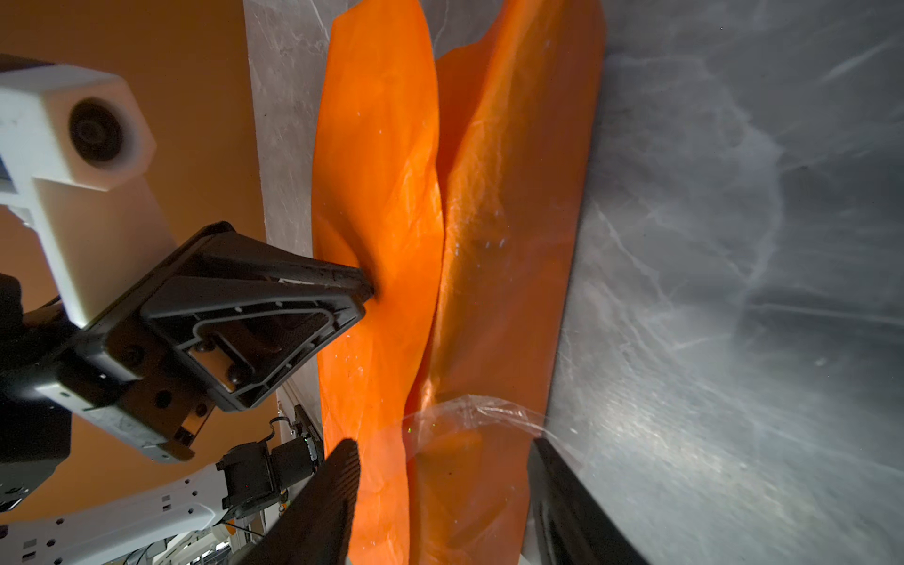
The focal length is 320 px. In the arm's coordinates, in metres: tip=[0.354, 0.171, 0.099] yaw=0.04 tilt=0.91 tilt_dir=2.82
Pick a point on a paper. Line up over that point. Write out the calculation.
Paper: pixel (382, 171)
Where the gripper would land: (587, 368)
Error right in the picture: about -0.050 m
Error up in the picture: about 0.082 m
Picture right, in the arm's axes = (cos(yaw), sin(yaw)) = (cos(0.04), sin(0.04)) = (0.999, 0.040)
Picture up, in the arm's axes = (-sin(yaw), cos(yaw)) = (-0.040, 0.999)
Move = error right * picture right + error up * picture up = -0.050 * (0.999, 0.040) + 0.082 * (-0.040, 0.999) = (-0.053, 0.080) m
Goal = tip + move = (0.354, 0.171) + (-0.053, 0.080) = (0.301, 0.251) m
Distance to move = sqrt((-0.053)^2 + 0.080^2) = 0.096 m
Lined up to begin with (within 0.02 m)? 0.096 >= 0.02, so no
